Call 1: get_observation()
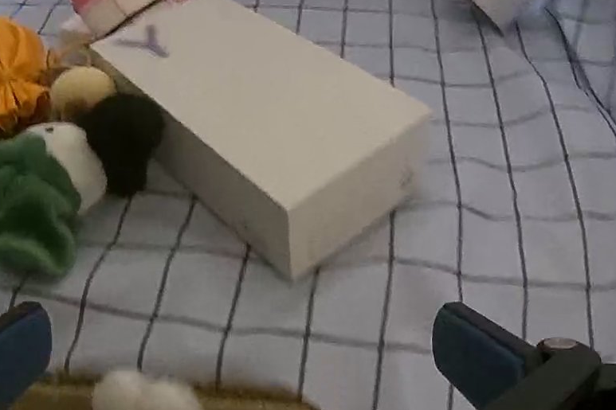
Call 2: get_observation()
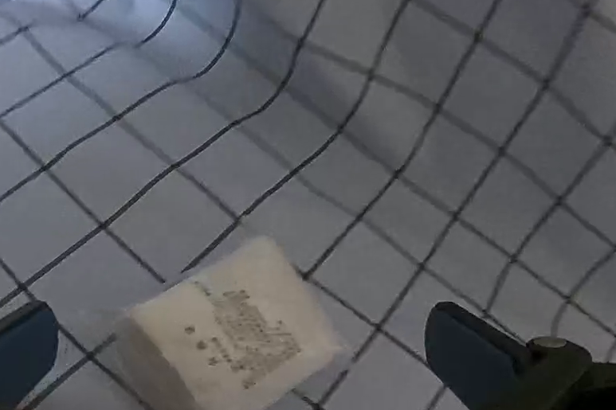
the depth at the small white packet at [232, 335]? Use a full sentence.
The distance from the camera to the small white packet at [232, 335] comes out to 17.2 cm.
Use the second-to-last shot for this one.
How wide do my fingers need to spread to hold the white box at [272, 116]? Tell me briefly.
The white box at [272, 116] is approximately 10.0 cm in width.
